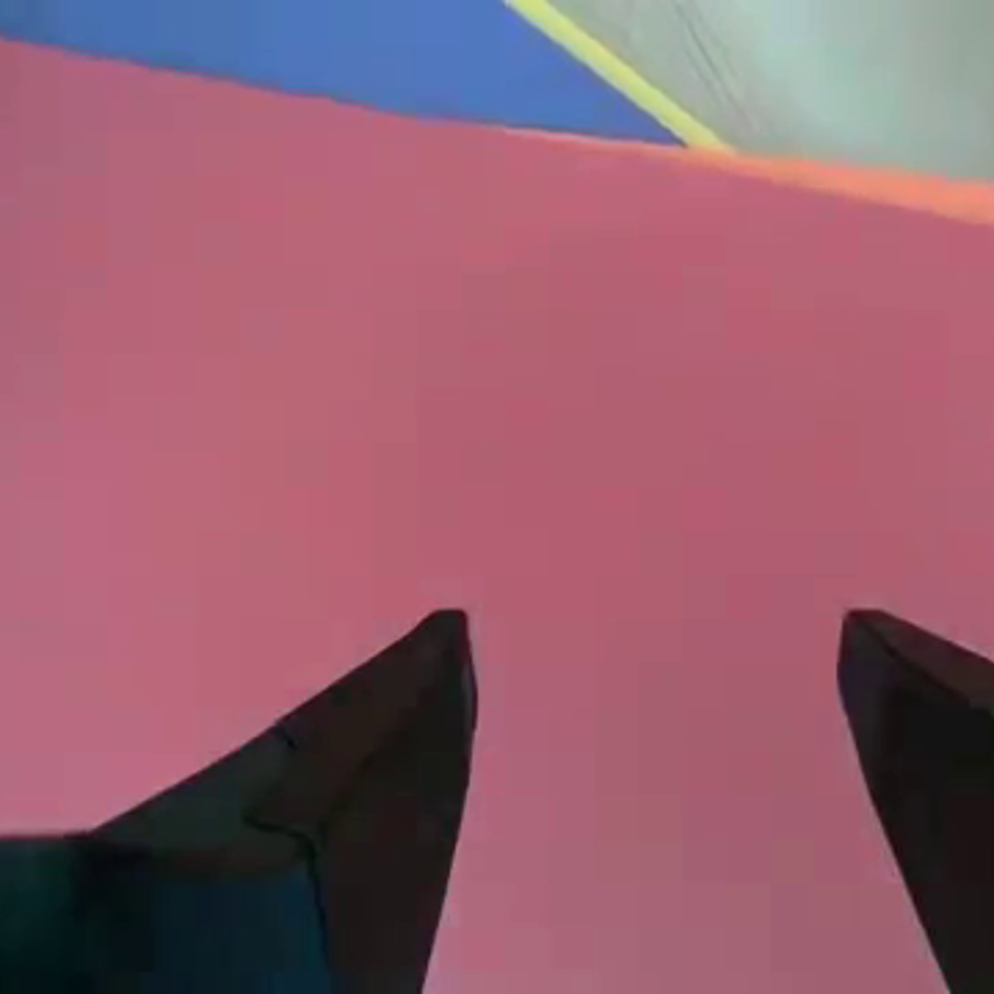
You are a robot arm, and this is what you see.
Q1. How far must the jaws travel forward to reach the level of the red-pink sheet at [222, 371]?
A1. 6.8 centimeters

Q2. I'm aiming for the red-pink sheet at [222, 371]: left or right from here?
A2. left

